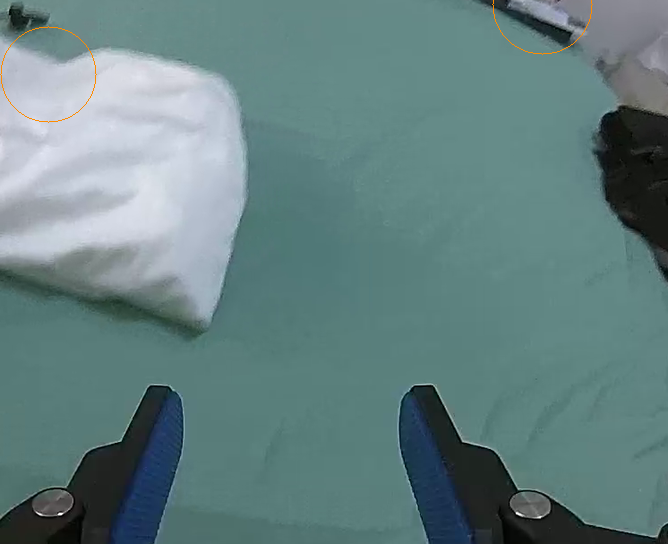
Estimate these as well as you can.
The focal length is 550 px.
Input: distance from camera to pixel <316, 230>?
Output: 42.4 cm from the camera.
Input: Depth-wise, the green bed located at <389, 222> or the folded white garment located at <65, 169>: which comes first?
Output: The folded white garment, it seems.
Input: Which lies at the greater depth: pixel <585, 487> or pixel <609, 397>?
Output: Farther: pixel <609, 397>
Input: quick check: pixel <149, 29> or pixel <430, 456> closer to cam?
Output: Pixel <430, 456>, I think.
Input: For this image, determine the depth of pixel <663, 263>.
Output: 66.8 cm.
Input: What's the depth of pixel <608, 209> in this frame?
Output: About 71.6 cm from the camera.
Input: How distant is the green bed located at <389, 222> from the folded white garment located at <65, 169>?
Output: My estimate is 27.1 cm.
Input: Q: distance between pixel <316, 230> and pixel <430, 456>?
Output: approx 33.4 cm
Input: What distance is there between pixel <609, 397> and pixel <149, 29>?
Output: Roughly 58.4 cm in a straight line.
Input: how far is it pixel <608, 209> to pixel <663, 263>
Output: That's roughly 11.2 cm.
